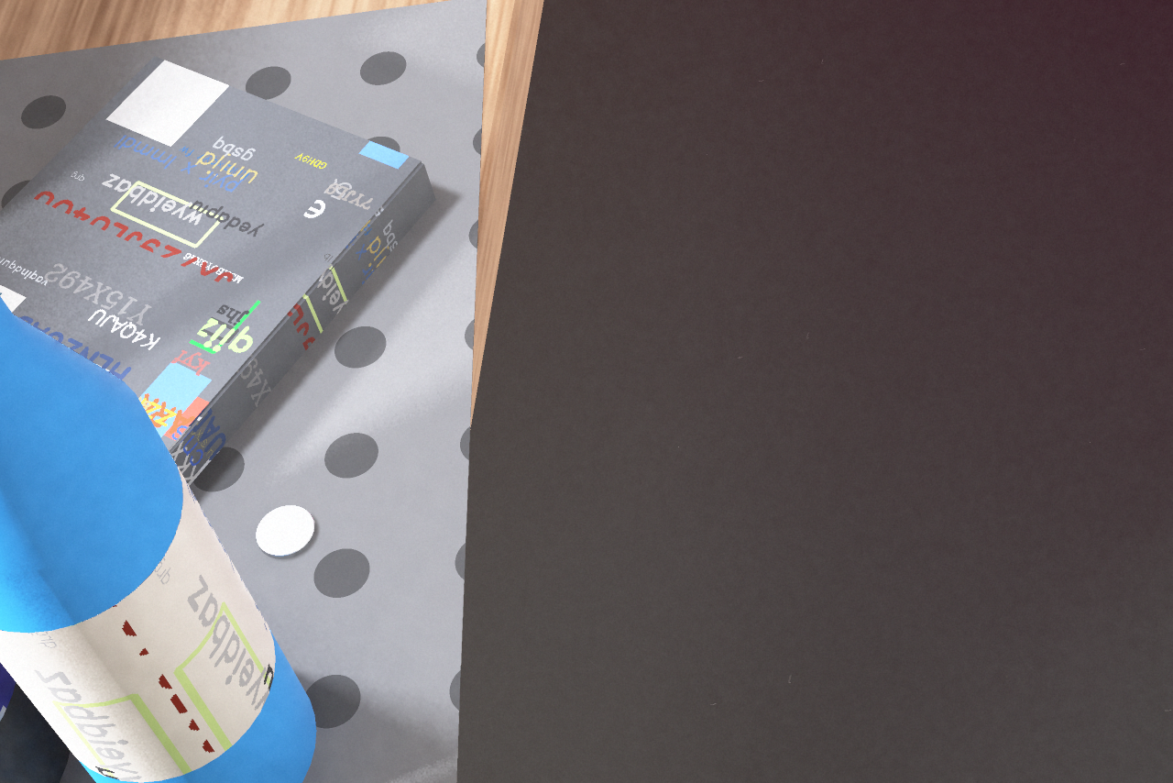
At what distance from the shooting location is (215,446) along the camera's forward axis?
0.631 meters

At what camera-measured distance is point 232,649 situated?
507mm

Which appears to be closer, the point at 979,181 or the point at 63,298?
the point at 63,298

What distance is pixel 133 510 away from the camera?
1.484 feet

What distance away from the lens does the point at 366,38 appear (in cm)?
73.9

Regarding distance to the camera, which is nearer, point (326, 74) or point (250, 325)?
point (250, 325)

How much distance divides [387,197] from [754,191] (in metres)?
1.258

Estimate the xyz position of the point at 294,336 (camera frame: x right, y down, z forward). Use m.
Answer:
(-0.092, -0.017, 0.645)

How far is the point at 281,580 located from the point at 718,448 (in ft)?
3.746

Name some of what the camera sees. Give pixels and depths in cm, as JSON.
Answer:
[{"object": "book", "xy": [202, 245], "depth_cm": 66.3}]

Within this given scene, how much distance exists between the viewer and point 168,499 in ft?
1.533

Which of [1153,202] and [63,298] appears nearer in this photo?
[63,298]

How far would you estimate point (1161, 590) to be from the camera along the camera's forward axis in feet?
5.158

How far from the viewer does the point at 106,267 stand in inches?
26.15

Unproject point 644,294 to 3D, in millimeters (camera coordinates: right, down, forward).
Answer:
(53, -87, 1841)

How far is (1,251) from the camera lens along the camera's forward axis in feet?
2.221

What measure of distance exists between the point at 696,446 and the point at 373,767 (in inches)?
46.57

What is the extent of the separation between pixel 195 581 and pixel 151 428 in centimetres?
4.2
